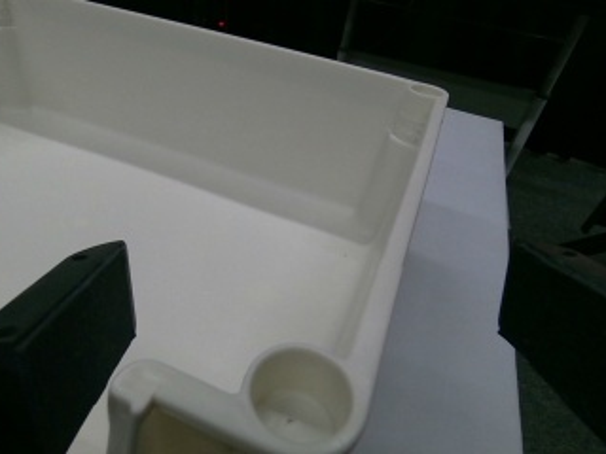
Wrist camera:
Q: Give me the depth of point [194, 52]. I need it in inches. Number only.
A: 9.1
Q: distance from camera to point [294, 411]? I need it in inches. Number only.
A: 2.9
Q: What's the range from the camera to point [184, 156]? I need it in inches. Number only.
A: 10.4
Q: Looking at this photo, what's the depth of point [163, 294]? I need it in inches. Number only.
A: 6.9
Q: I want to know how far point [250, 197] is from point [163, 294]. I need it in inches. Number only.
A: 3.5
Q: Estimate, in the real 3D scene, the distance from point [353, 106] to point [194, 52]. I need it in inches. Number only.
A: 3.8
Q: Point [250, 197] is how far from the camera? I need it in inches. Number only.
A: 9.7
